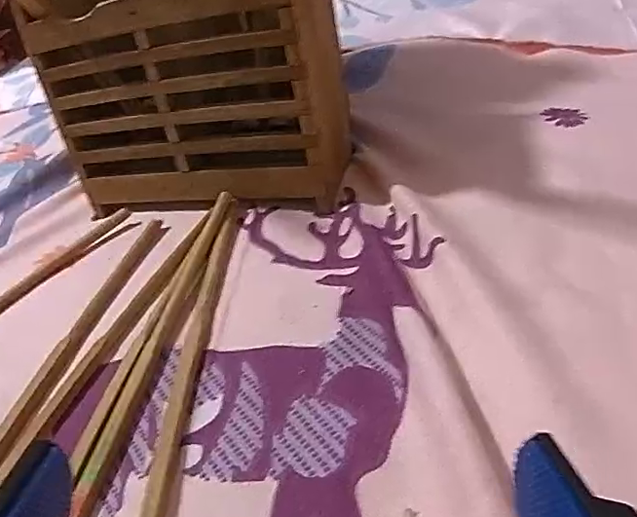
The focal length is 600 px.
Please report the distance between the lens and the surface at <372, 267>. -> Around 24.5 centimeters
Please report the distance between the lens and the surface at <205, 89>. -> Around 26.2 centimeters
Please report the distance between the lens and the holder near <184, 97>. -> Around 27.2 centimeters
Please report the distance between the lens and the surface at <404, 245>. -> Around 24.8 centimeters
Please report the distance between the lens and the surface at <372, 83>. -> Around 37.2 centimeters
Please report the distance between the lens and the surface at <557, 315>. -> Around 20.5 centimeters
